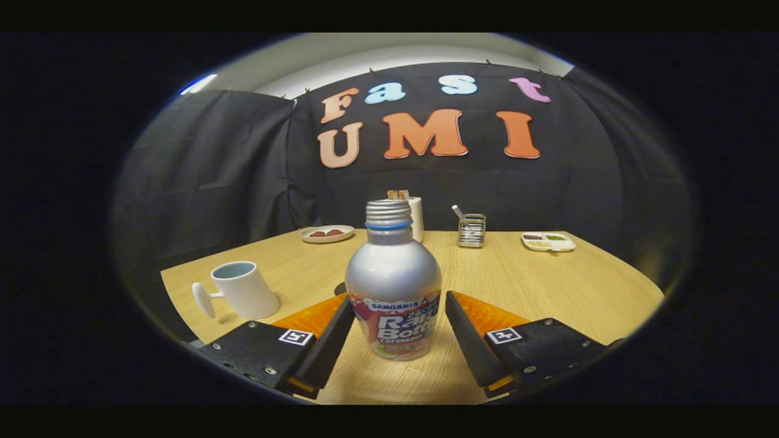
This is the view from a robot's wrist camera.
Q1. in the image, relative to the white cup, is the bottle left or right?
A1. right

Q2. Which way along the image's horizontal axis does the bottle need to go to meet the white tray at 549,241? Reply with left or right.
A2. right

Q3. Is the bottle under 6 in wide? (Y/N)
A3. Y

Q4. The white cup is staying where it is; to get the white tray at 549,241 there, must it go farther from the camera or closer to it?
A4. closer

